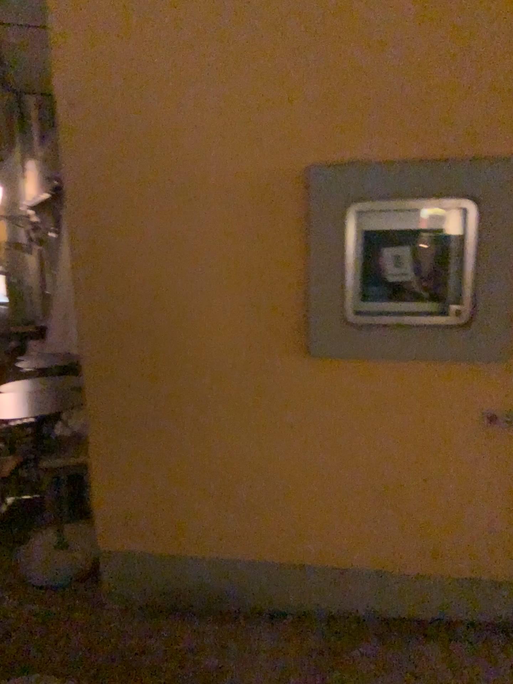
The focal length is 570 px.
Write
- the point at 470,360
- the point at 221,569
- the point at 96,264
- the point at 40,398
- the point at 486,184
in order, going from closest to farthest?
the point at 486,184 < the point at 470,360 < the point at 96,264 < the point at 221,569 < the point at 40,398

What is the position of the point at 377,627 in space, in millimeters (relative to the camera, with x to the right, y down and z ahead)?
(483, 1168, 2252)

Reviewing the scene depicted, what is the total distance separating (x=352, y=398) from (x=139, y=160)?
1.23 metres

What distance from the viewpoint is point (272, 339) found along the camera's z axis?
2.21 metres

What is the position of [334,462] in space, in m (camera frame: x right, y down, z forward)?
(0.32, 0.51, 2.28)

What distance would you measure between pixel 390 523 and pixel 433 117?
1558 mm

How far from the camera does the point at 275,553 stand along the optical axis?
2393mm

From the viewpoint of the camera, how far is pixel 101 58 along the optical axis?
6.86 feet

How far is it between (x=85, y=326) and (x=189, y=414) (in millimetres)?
559

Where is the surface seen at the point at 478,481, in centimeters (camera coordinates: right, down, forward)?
(87, 57, 220)

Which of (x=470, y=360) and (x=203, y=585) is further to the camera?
(x=203, y=585)

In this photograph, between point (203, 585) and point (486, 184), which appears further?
point (203, 585)

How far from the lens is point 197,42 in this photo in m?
2.03

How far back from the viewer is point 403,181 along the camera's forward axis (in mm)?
1972

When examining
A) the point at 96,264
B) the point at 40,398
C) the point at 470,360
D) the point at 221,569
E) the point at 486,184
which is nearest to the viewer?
the point at 486,184

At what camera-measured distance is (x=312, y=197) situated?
2.02 metres

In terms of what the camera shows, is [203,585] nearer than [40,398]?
Yes

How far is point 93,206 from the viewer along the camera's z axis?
2209 millimetres

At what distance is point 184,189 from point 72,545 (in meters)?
1.99

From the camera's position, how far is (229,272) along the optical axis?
218 centimetres

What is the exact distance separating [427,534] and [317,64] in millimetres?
1842

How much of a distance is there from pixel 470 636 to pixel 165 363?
1.59 m

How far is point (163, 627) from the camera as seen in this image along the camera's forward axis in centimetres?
234
